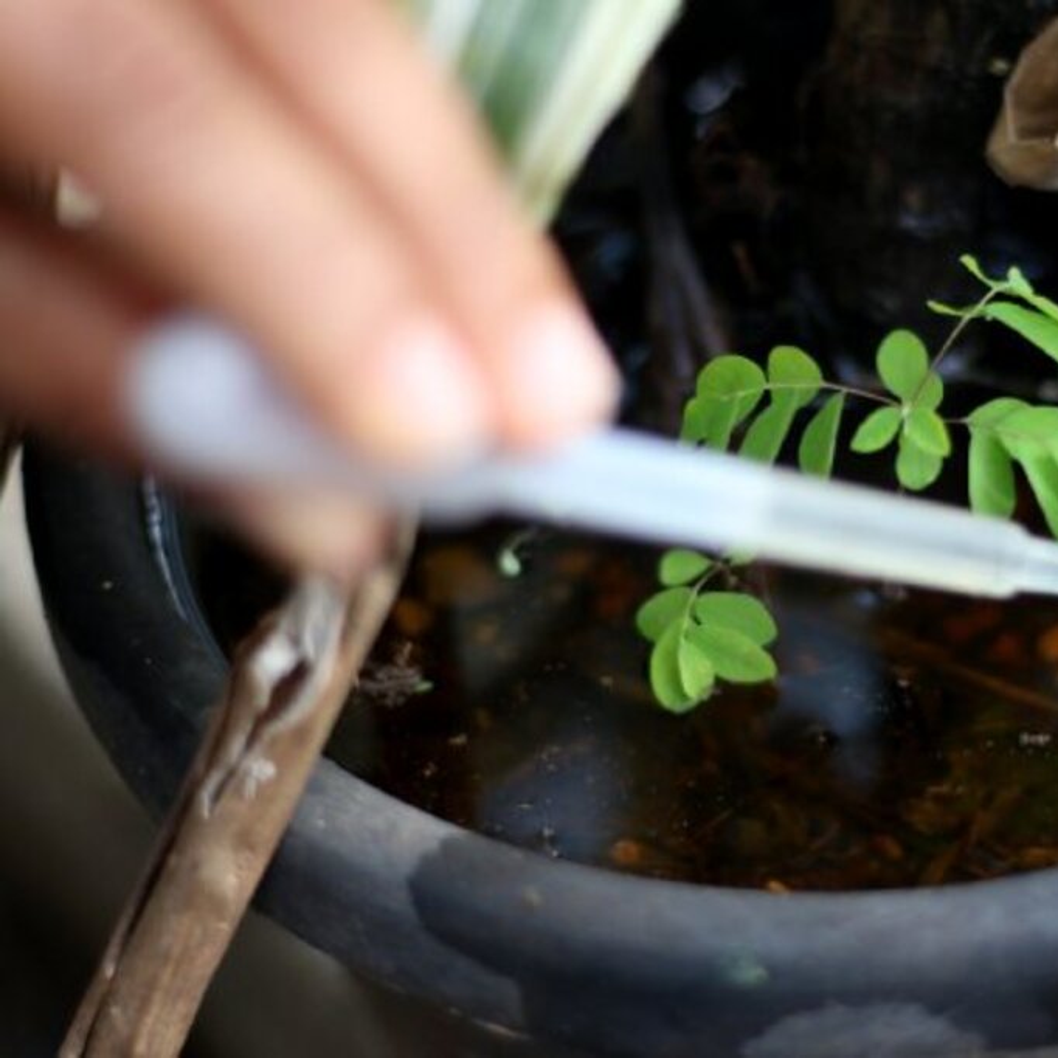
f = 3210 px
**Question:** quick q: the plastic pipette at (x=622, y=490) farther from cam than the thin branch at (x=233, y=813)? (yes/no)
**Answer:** No

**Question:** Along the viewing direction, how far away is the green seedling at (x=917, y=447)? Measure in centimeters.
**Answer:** 49.6 cm

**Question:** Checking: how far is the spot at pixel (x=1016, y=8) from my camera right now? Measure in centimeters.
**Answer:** 59.3 cm

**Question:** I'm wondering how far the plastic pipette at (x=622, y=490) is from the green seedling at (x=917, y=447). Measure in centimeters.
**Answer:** 15.5 cm

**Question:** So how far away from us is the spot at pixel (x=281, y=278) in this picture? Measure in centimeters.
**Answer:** 29.5 cm

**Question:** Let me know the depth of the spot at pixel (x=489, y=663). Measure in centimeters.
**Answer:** 57.1 cm

